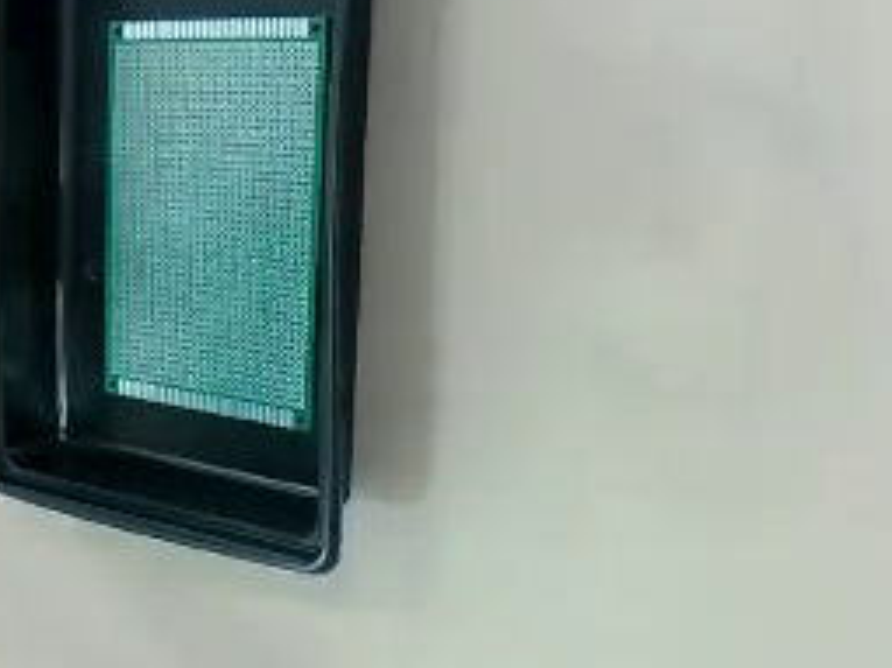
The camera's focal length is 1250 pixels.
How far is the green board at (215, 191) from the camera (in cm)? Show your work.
Real size ~ 12.0 cm
Opposite edges: (212, 413), (218, 18)
Apparent size = sqrt((218 - 212)**2 + (413 - 18)**2) = 395 px
Depth = focal length * real size / apparent size = 1250 * 12.0 / 395 = 38.0 cm
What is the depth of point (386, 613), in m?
0.370
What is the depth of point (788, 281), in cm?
28.7
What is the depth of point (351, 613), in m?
0.377
